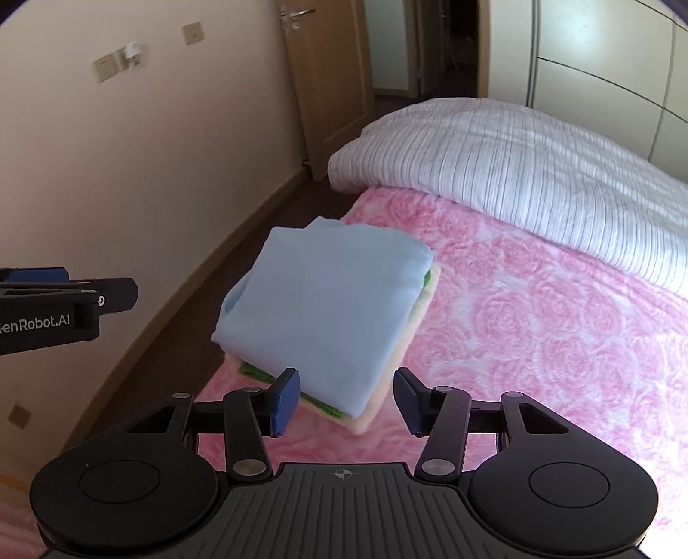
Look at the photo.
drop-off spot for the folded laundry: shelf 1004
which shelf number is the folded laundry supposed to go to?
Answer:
it should go to shelf 1004.
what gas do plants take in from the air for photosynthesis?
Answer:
plants take in carbon dioxide for photosynthesis.
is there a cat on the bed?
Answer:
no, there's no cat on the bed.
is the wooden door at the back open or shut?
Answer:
it's open
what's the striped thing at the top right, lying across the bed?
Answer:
it's a striped quilt or blanket.
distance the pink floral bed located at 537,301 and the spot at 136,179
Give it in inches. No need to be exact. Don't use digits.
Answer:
fifty inches
